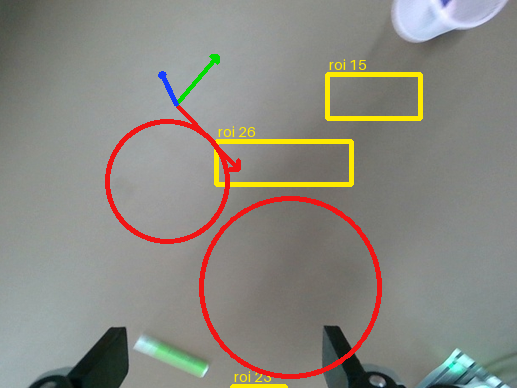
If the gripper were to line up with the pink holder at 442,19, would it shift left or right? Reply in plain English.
The answer is right.
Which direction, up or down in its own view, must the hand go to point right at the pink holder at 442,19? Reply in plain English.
Direction: up.
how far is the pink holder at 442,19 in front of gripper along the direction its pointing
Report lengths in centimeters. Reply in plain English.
24.7 centimeters more.
